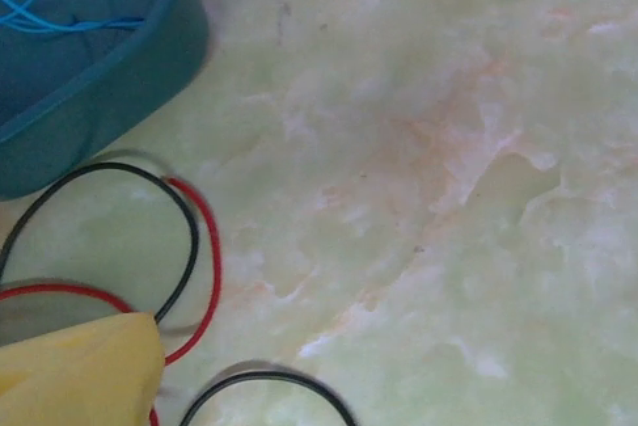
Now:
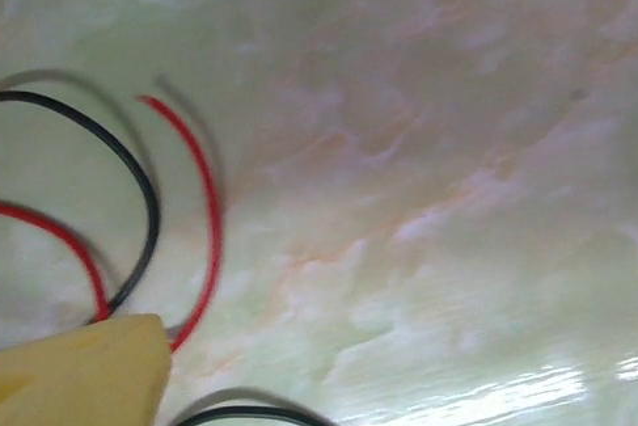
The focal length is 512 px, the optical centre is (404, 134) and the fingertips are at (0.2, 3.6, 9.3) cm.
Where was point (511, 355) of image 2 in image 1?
out of view
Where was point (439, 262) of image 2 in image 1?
[329, 373]
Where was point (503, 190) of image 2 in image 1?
[371, 317]
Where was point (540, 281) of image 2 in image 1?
[399, 383]
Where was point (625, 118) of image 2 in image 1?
[448, 264]
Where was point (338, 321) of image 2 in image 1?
[257, 423]
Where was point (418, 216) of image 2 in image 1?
[314, 340]
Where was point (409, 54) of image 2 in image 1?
[307, 227]
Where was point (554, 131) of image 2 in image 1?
[403, 275]
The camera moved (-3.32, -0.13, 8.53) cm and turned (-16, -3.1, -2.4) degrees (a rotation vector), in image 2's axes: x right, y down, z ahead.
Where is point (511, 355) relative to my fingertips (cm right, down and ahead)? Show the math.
In image 1: out of view, so can't triangulate
Depth ~ 15.0 cm
Right of the camera = (x - centre x) * depth / focal length = (511 - 404) * 15.0 / 512 = 3.1 cm
Down from the camera = (y - centre y) * depth / focal length = (355 - 134) * 15.0 / 512 = 6.5 cm
Offset = (right, down, depth) - fingertips = (3.1, 6.5, 15.0) - (0.2, 3.6, 9.3) = (2.9, 2.9, 5.7) cm
Would the fingertips close on that exact spot? no
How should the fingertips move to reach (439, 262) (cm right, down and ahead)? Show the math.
In image 1: (329, 373)
Lens distortion: small
Corrected for the turn = (329, 373) rotated by (16, 3.1, 2.4) degrees = (356, 212)
Shift in x = 356 - 439 = -83 px
Pixels from centre = 356 - 404 = -48 px
Depth = (focal length * move right - pixels from centre * move ahead) / shift = (512 * (-3.32) - (-48) * 8.53) / (-83) = (-1699.84 - (-409.44)) / (-83) = -1290.4 / (-83) = 15.5 cm
Right of the camera = (x - centre x) * depth / focal length = (439 - 404) * 15.5 / 512 = 1.1 cm
Down from the camera = (y - centre y) * depth / focal length = (262 - 134) * 15.5 / 512 = 3.9 cm
Offset = (right, down, depth) - fingertips = (1.1, 3.9, 15.5) - (0.2, 3.6, 9.3) = (0.9, 0.3, 6.2) cm
Would the fingertips close on that exact spot? no
